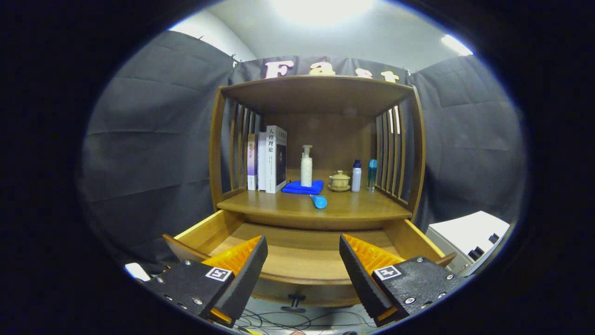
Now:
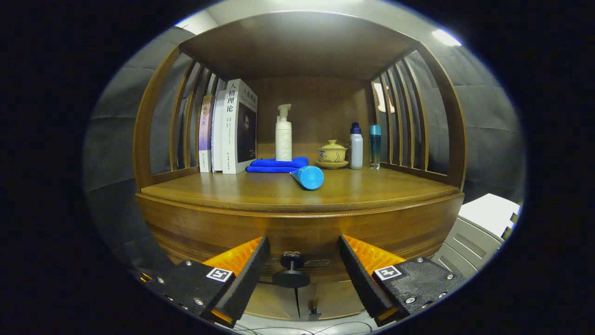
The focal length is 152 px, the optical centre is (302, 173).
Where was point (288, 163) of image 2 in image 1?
[309, 188]
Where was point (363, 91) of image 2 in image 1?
[369, 125]
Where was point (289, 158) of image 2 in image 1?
[309, 183]
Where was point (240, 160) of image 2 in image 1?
[277, 183]
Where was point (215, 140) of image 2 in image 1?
[261, 170]
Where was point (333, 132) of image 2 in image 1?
[343, 159]
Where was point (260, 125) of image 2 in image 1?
[288, 154]
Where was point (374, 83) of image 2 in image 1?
[378, 119]
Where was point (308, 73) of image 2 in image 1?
[325, 113]
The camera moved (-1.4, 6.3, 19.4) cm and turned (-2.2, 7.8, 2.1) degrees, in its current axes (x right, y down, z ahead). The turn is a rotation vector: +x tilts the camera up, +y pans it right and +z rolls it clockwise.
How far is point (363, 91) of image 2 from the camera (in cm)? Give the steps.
Same point in image 1: (369, 125)
Lens distortion: too large to triangulate
Depth ≈ 44.0 cm
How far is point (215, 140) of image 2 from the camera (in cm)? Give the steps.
Same point in image 1: (261, 170)
Lens distortion: too large to triangulate
Depth ≈ 32.0 cm
